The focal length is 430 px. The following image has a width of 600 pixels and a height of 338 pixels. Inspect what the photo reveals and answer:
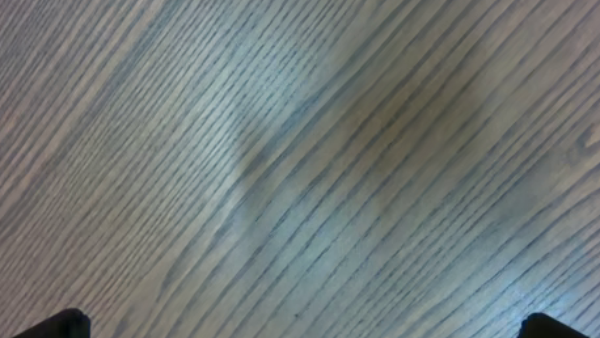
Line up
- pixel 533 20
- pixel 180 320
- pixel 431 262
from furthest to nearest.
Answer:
pixel 180 320, pixel 431 262, pixel 533 20

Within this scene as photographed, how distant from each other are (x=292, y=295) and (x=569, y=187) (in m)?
0.157

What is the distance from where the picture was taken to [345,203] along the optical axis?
224 mm

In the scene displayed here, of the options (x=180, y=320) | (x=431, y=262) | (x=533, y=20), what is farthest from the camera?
(x=180, y=320)

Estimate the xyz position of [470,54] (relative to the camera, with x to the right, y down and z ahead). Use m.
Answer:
(0.083, -0.056, 0.205)

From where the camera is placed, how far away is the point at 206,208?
9.14 inches

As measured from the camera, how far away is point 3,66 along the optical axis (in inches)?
8.94

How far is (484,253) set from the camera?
0.730 ft

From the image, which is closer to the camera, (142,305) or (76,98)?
(76,98)

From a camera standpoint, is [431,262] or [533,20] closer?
[533,20]

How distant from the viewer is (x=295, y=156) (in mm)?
222

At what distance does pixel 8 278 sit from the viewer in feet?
0.825

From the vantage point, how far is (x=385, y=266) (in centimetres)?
22.9

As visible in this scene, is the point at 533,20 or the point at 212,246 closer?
the point at 533,20

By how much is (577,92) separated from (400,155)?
0.298 ft

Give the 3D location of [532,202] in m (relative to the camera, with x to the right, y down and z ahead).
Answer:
(0.121, 0.017, 0.215)

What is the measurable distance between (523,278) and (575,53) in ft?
0.387

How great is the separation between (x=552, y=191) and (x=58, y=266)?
27.5cm

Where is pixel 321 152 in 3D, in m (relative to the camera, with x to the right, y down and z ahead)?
(0.011, -0.008, 0.220)

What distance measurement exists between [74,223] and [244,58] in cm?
13.4

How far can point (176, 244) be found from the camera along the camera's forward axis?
23.8 centimetres

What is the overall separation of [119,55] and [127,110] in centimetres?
2.8

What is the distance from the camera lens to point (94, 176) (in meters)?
0.234
